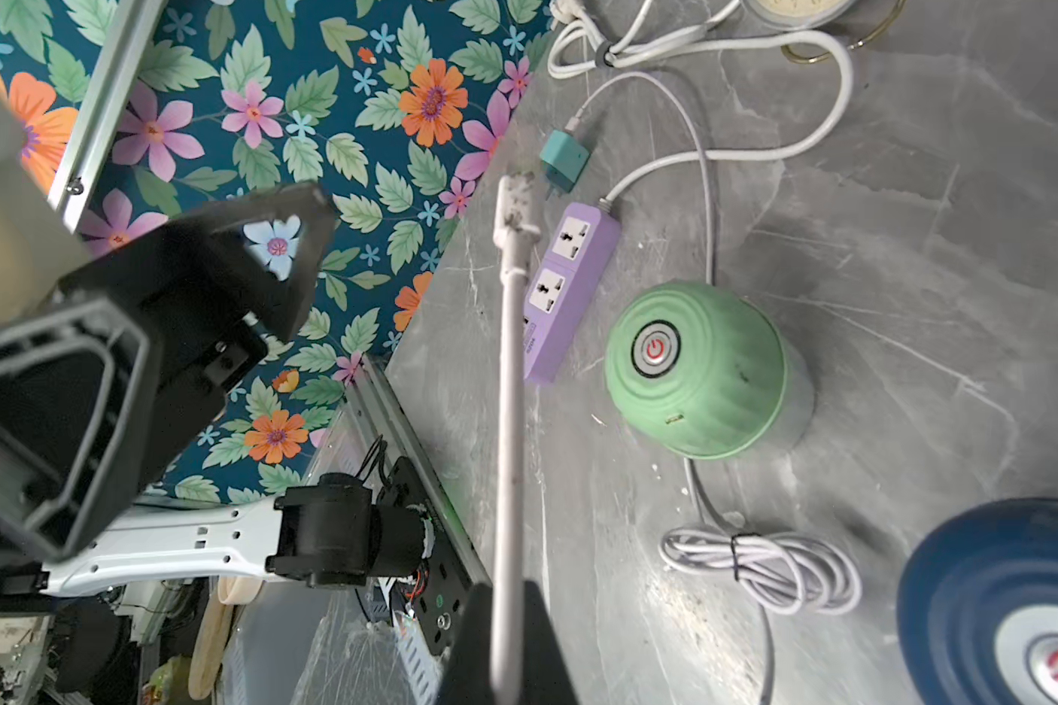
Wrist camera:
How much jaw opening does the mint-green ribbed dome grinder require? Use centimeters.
8.0 cm.
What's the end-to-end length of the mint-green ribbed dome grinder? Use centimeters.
11.9 cm.
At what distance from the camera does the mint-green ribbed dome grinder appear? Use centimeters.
24.4 cm.
